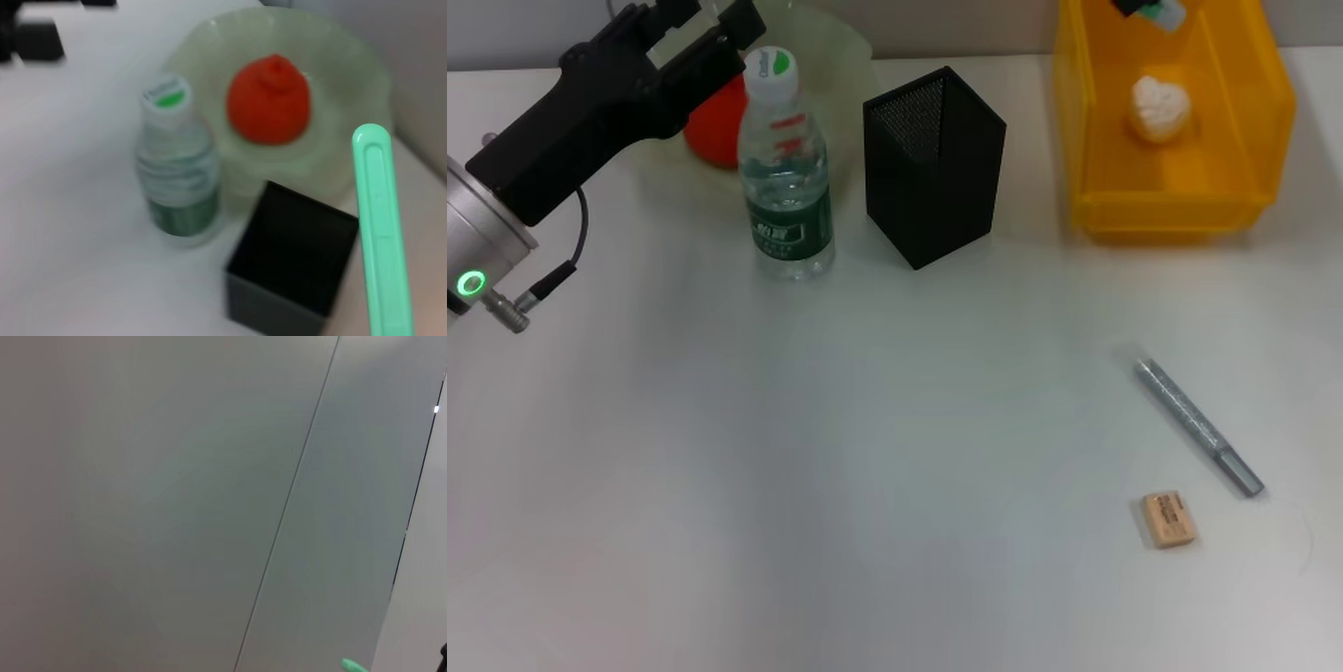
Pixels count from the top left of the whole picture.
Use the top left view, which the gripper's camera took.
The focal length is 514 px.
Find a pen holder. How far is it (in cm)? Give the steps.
Pixel: (291, 264)
Edge pixels: (239, 246), (340, 287)
Span in pixels = √((340 − 239)² + (287 − 246)²) = 109 px
True span ≈ 6.8 cm
Distance from the camera = focal length × true span / span in pixels = 514 × 6.8 / 109 = 32.1 cm
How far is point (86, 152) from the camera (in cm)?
48.8
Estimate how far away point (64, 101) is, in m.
0.52
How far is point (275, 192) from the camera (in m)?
0.35
